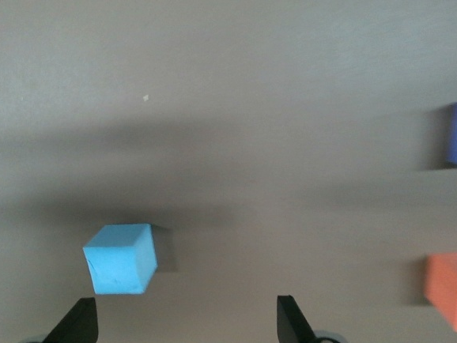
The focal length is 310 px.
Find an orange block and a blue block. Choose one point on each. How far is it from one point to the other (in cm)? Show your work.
Orange block: pixel (441, 282), depth ≈ 32.8 cm
Blue block: pixel (120, 254), depth ≈ 32.6 cm
Gap across the image ≈ 34.7 cm
Depth gap = 32.8 - 32.6 = 0.2 cm
Total distance = √(gap across the image² + depth gap²) = √(34.7² + 0.2²) = 34.7 cm
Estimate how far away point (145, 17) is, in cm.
30.5
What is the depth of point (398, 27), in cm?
28.0
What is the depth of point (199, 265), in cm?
38.7
